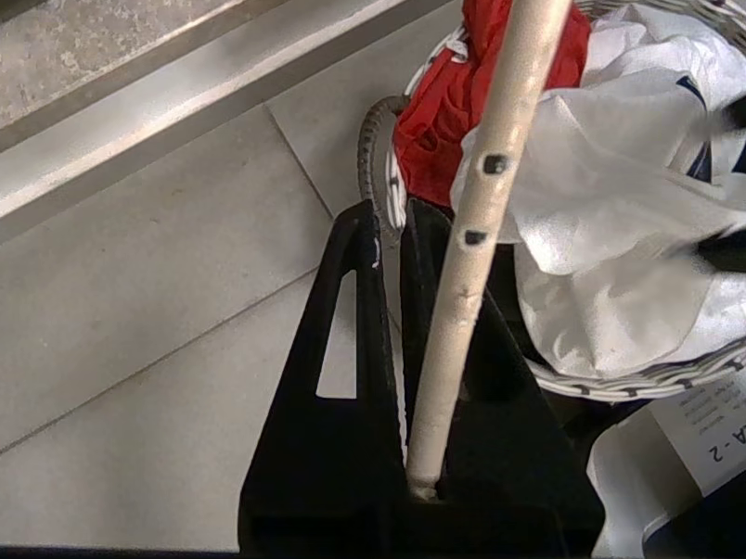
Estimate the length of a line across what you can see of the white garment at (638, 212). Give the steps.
Actual size ≈ 30.0 cm
Endpoints: (615, 376), (668, 13)
Size in the image = √((668 - 615)² + (376 - 13)²) = 367 px
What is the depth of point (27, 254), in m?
0.803
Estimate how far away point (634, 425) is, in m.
0.548
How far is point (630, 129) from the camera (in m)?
0.374
